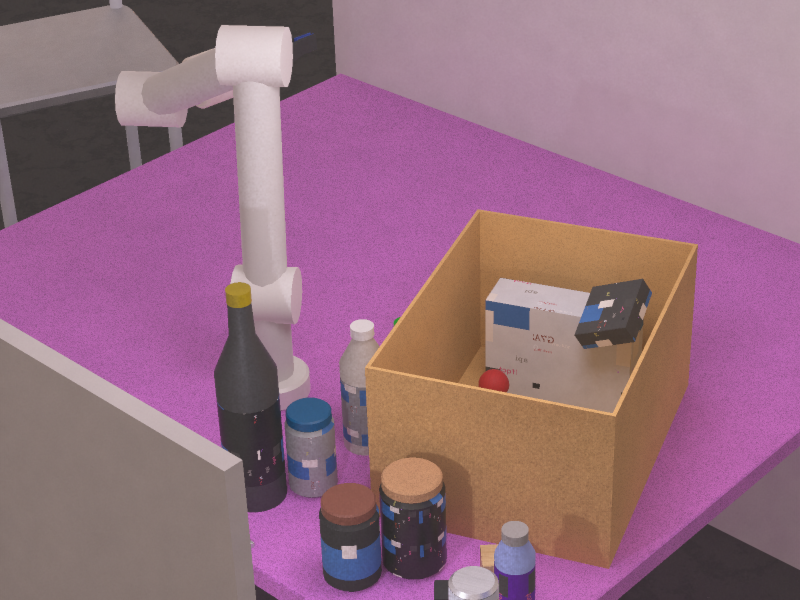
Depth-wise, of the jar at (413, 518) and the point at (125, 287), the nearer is the jar at (413, 518).
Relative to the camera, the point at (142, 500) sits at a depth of 1.5m.
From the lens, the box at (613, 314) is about 2.2m away.
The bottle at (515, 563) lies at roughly 1.9m from the camera.
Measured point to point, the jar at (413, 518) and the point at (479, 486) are 0.1m apart.
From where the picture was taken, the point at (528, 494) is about 2.0m away.
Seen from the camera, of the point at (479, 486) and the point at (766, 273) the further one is the point at (766, 273).
